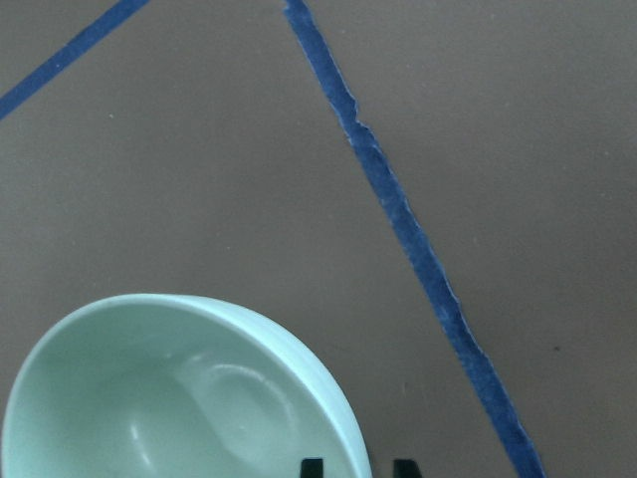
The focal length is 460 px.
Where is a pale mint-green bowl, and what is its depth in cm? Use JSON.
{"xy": [146, 385], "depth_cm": 18.9}
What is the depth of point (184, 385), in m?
0.189
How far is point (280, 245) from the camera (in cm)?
19.0
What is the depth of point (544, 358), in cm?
16.2
